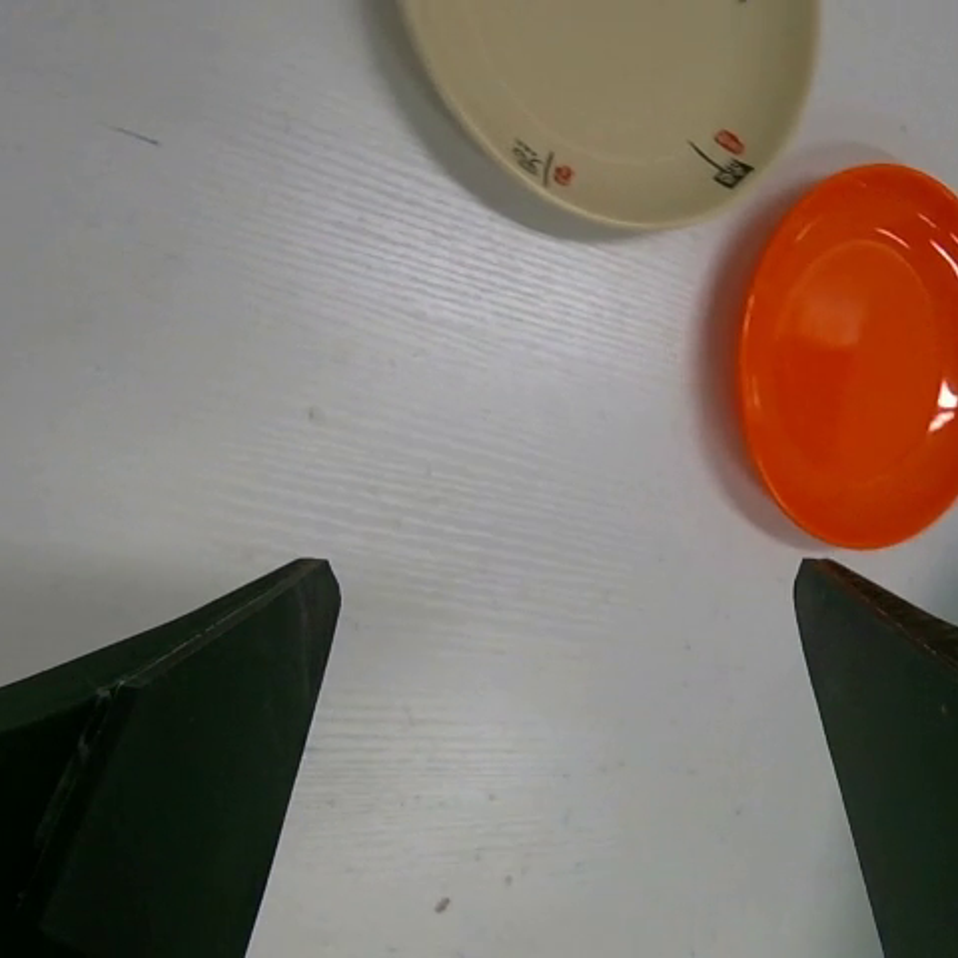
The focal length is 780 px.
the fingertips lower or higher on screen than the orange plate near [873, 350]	Lower.
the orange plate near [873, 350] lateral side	Right.
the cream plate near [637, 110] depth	0.255 meters.
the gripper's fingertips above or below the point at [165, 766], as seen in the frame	Above.
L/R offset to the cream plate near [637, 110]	0.021 meters right.
